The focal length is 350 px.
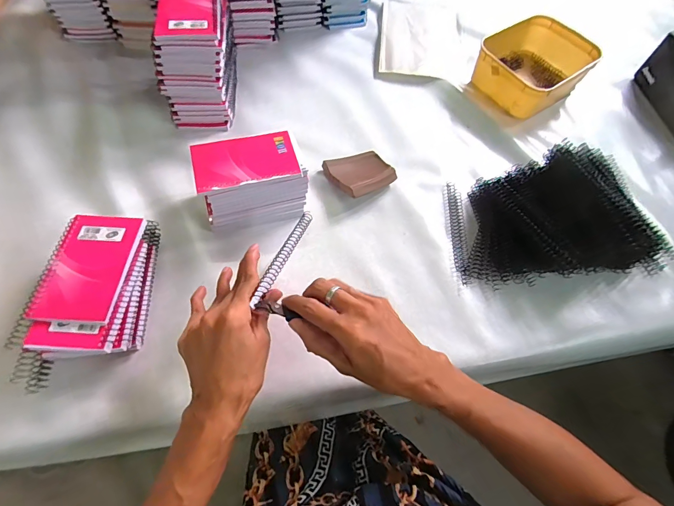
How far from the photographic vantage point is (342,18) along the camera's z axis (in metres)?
0.765

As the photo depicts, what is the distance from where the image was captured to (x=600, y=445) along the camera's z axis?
1224 mm

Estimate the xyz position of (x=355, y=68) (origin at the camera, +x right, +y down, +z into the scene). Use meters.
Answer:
(0.037, -0.364, 0.702)

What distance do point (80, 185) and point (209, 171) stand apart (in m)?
0.231

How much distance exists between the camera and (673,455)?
3.788 ft

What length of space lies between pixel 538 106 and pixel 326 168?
40.1cm

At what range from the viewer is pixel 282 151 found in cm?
47.0

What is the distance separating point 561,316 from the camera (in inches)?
17.47

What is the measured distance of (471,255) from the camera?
0.486 meters

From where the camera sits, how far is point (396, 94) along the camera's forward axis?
65.6 centimetres

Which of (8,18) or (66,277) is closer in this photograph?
(66,277)

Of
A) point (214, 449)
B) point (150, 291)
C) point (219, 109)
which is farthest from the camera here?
point (219, 109)

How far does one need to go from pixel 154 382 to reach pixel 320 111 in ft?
1.632

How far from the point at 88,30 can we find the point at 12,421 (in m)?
0.681

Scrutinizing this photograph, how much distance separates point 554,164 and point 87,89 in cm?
76.7

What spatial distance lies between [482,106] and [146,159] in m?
0.593

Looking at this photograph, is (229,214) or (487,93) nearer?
(229,214)

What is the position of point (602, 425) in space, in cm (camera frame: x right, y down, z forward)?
(95.4, 62.0, 122.4)

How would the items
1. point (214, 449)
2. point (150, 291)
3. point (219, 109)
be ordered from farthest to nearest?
point (219, 109)
point (150, 291)
point (214, 449)

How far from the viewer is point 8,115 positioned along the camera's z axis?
0.579 meters

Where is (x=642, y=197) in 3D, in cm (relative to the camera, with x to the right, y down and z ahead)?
(49.6, -8.9, 56.4)

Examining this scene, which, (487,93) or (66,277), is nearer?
(66,277)

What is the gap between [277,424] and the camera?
52.2 cm
